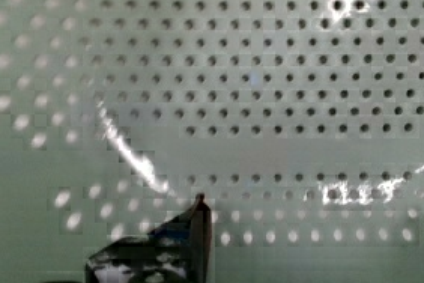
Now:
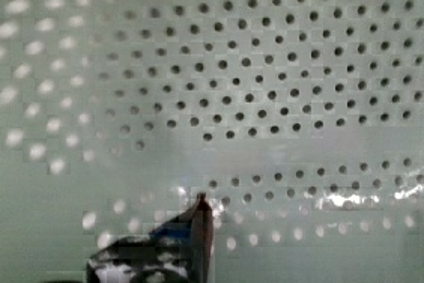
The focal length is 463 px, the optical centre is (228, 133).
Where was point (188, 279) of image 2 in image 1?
on the gripper
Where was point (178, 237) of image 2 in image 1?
on the gripper
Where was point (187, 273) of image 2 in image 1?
on the gripper
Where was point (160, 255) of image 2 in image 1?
on the gripper
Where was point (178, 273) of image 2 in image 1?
on the gripper
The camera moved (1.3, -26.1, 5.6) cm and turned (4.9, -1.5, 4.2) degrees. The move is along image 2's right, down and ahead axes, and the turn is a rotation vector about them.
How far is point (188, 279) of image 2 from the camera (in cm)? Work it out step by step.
Match in image 1: it moves with the camera, so can't triangulate
Depth by eye ≈ 10.7 cm
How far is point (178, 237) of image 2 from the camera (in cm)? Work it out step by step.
Match in image 1: it moves with the camera, so can't triangulate
Depth by eye ≈ 12.7 cm
